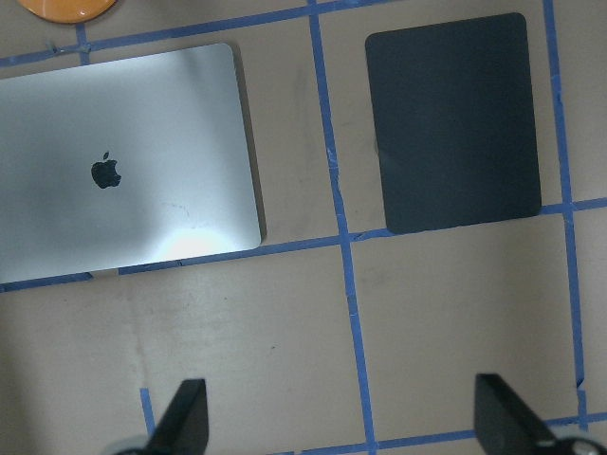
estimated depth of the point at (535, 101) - 45.2 cm
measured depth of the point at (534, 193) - 46.1 cm
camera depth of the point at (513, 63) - 44.8 cm
